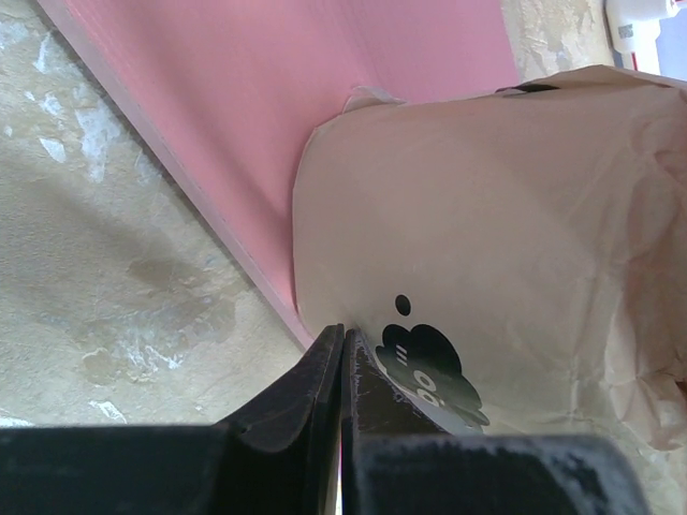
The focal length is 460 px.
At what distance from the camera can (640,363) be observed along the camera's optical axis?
3.38 inches

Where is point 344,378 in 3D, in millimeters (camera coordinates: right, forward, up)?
(0, 101, -26)

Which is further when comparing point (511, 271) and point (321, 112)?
point (321, 112)

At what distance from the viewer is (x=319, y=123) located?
0.578 ft

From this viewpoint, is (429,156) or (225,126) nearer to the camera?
(429,156)

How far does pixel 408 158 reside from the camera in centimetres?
13.5

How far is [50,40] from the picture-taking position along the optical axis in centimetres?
14.2

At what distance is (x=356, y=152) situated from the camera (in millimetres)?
152

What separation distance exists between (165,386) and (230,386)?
2.7 centimetres

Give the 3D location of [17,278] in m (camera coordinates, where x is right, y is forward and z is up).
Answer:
(-0.100, 0.147, -0.006)

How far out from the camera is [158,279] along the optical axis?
0.569 feet

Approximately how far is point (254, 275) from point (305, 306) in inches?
0.88

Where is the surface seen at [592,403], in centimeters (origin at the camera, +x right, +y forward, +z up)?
(5.0, 9.0, -2.9)

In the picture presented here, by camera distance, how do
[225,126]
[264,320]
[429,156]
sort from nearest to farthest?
[429,156], [225,126], [264,320]

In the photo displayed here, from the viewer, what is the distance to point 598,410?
0.292ft

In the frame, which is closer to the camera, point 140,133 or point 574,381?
point 574,381

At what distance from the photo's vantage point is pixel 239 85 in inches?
6.12

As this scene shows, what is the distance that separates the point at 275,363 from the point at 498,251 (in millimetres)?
135

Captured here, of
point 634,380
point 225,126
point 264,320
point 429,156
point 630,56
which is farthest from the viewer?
point 630,56

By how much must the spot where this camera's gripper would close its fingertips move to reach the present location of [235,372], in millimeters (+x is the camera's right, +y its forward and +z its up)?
(-46, 52, -24)

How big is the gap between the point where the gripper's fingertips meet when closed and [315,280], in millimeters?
28

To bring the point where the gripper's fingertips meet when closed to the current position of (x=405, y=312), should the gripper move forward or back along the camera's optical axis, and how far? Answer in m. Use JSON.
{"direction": "back", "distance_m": 0.018}

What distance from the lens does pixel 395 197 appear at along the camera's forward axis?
0.134 meters

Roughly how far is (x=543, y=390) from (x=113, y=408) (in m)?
0.148

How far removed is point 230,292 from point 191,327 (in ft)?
0.067

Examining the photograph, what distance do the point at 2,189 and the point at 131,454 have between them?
0.142 meters

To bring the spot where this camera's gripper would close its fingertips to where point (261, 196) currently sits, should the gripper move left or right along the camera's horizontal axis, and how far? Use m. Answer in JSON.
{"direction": "left", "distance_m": 0.029}
